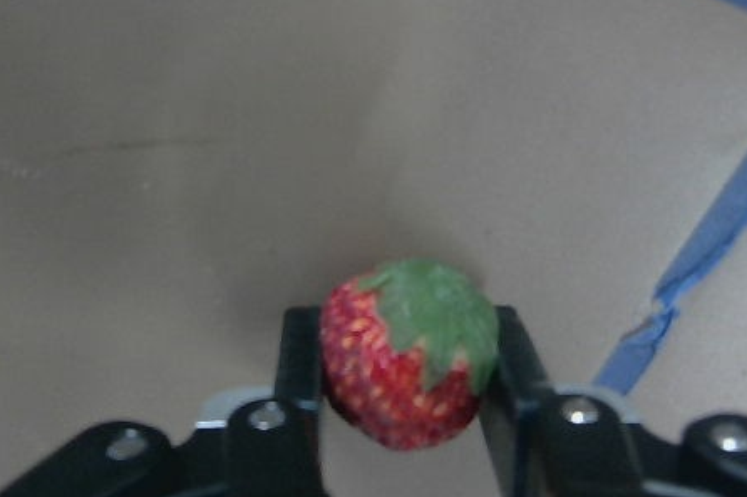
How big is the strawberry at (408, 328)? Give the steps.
Actual span ≈ 3.2 cm
Opposite edges: (408, 260), (408, 449)
Span in the image = 449 - 260 = 189 px
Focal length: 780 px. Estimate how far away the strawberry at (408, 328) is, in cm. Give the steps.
Depth = focal length × actual span / span in the image = 780 × 3.2 / 189 = 13.2 cm
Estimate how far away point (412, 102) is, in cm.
13.3
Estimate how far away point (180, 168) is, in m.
0.134
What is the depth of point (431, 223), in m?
0.144
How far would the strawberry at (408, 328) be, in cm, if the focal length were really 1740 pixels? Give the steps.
Depth = focal length × actual span / span in the image = 1740 × 3.2 / 189 = 29.5 cm
